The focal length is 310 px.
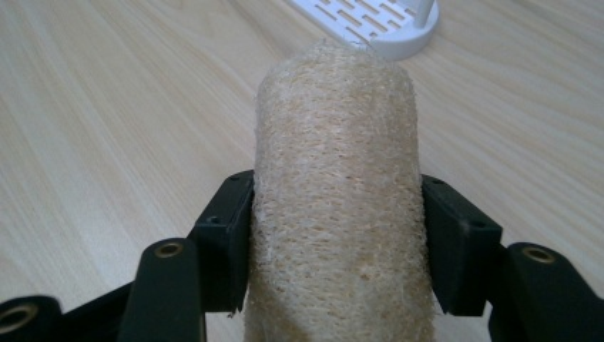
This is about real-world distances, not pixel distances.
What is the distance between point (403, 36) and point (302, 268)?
178 mm

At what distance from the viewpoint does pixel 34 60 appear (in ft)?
0.698

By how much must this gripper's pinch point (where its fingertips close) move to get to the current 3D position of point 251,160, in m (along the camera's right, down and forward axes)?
(-0.037, -0.012, 0.062)

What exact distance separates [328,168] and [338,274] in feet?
0.069

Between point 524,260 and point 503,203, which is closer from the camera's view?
point 524,260

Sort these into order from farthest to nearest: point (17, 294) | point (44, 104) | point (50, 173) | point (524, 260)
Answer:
point (44, 104) > point (50, 173) > point (17, 294) > point (524, 260)

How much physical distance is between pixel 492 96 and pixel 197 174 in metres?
0.182

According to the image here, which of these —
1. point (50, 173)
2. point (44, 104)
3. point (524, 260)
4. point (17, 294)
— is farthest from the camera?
point (44, 104)

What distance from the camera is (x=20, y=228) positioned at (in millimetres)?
161

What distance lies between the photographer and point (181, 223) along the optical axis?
0.160 m

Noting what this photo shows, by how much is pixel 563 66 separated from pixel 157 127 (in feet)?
0.848

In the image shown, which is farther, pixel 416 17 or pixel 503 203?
pixel 416 17

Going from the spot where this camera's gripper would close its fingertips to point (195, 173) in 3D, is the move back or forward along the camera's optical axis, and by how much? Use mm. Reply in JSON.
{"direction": "forward", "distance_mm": 59}

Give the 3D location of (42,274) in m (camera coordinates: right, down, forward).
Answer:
(-0.127, 0.051, 0.151)

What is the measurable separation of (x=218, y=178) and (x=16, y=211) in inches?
4.29

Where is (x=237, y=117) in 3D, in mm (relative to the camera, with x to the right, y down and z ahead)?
(-39, -32, 187)

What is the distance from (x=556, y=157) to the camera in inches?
6.69

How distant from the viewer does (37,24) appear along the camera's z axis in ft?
0.748

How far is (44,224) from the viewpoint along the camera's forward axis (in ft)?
0.530

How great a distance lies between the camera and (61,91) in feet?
0.655

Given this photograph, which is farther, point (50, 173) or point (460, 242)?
point (50, 173)

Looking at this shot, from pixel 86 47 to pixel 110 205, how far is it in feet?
0.417

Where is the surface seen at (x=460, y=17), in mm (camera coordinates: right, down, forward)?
(114, -109, 219)

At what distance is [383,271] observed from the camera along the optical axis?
0.199ft

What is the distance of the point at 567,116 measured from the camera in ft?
0.594

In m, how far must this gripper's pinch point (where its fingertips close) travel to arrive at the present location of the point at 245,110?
0.098

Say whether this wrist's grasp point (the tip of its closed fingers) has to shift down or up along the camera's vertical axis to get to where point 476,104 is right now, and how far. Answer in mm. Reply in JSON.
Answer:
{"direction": "up", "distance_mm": 47}
